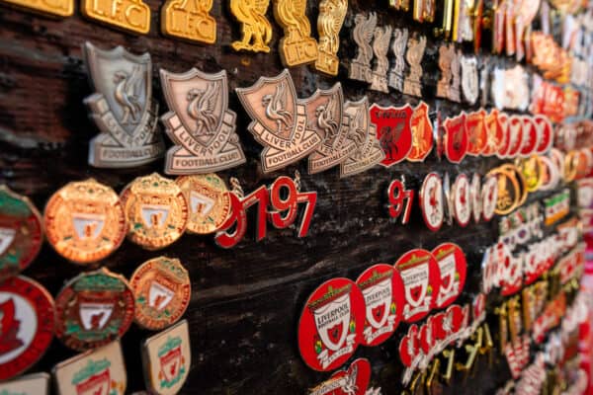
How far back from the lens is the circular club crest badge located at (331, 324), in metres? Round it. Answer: 0.22 m
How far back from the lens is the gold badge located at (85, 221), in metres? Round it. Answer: 0.15 m
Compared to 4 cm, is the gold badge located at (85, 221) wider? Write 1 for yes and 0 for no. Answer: 0
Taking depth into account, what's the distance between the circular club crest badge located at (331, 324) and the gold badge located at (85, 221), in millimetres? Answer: 99 mm
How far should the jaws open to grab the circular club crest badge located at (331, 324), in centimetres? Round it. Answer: 2 cm
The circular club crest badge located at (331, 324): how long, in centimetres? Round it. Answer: 3 cm
